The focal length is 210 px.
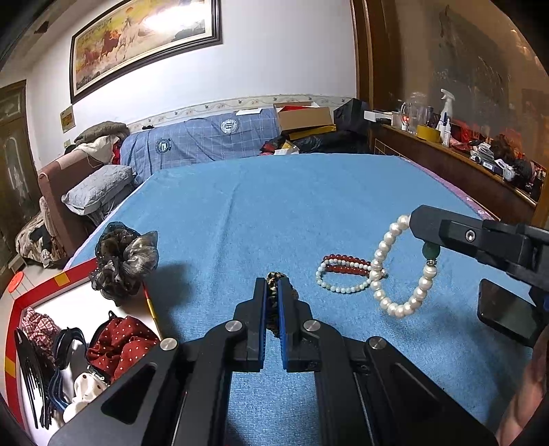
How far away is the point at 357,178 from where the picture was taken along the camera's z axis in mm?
456

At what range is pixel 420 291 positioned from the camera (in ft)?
0.347

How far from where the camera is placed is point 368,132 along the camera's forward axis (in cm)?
123.6

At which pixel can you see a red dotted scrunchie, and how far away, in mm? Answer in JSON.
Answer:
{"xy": [116, 343], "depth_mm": 115}

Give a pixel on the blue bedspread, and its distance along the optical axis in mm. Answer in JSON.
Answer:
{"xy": [291, 206], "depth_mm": 362}

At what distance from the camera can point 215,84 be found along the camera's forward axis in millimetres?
1443

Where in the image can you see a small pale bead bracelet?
[339, 286]

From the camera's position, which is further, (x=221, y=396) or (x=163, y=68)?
(x=163, y=68)

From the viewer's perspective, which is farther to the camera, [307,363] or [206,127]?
[206,127]

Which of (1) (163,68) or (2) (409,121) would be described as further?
(1) (163,68)

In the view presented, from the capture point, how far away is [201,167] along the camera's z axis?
22.33 inches

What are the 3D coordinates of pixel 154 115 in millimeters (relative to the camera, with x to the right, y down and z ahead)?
(-1106, -1081, 1539)

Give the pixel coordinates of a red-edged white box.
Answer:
[37, 295]

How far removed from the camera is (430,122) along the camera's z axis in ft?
2.096

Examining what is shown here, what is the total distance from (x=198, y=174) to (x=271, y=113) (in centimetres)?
119.6

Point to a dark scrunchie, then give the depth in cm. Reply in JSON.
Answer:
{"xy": [125, 257], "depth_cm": 17.9}

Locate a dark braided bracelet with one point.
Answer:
[273, 278]

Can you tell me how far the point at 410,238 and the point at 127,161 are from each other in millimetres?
2004

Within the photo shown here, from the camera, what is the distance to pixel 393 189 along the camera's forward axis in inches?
16.06

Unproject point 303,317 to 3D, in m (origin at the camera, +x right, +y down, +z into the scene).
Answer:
(0.013, 0.039, 0.088)

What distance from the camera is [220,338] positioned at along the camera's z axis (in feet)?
0.236

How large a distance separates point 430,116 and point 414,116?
0.084 m

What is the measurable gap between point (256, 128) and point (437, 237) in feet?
5.115
